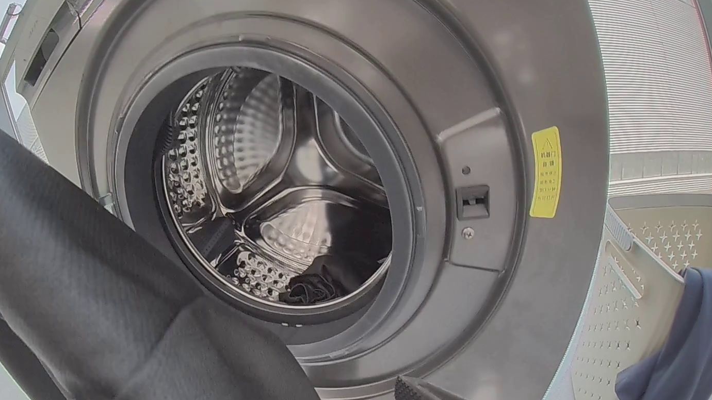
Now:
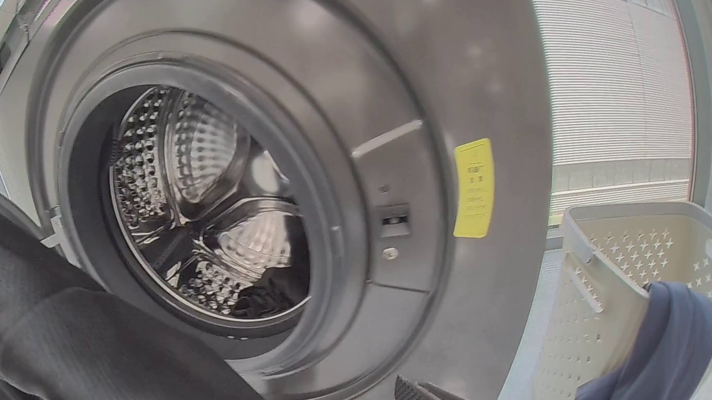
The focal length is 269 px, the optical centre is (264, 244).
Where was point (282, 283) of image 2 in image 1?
[336, 270]
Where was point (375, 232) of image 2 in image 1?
[455, 212]
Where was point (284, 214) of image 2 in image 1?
[327, 203]
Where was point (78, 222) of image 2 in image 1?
[133, 210]
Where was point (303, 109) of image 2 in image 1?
[390, 93]
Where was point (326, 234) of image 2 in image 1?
[410, 214]
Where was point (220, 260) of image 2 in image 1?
[261, 250]
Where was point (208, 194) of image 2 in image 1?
[250, 185]
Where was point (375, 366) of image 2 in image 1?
[441, 348]
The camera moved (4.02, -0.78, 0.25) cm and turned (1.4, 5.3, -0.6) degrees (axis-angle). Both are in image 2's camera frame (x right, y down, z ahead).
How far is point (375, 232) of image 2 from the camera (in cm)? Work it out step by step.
Same point in image 1: (455, 212)
Lens distortion: too large to triangulate
Depth ≈ 16.0 cm
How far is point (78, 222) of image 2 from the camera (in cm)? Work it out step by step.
Same point in image 1: (133, 210)
Lens distortion: too large to triangulate
Depth ≈ 28.4 cm
